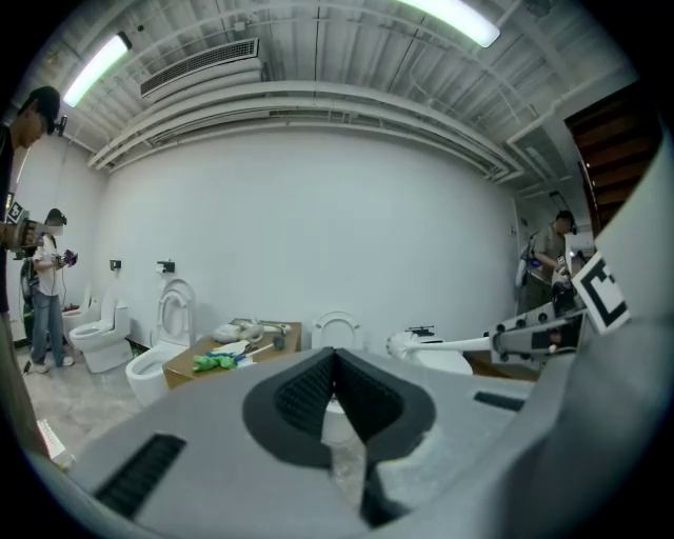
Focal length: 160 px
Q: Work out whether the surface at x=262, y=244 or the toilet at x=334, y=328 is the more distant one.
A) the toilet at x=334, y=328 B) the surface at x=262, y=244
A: B)
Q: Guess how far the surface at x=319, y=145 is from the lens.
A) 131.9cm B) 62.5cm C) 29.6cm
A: A)
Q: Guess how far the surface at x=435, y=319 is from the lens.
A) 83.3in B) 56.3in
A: B)
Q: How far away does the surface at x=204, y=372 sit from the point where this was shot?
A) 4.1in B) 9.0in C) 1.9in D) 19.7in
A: D)
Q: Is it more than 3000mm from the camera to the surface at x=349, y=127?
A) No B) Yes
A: A)
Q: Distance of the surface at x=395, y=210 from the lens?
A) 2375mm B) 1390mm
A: B)
